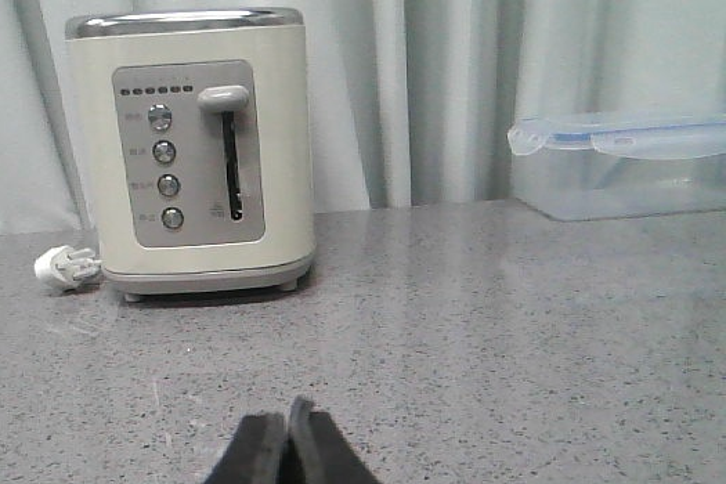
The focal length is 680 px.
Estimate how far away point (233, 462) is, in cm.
10.0
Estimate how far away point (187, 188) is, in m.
0.418
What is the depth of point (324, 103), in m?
0.651
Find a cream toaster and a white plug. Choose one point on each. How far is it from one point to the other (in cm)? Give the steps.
Cream toaster: at (195, 154), depth ≈ 41.0 cm
White plug: at (65, 264), depth ≈ 48.4 cm
Offset across the image ≈ 12.0 cm
Depth offset = 48.4 - 41.0 = 7.4 cm
Straight-line distance = √(offset across the image² + depth offset²) = √(12.0² + 7.4²) = 14.1 cm
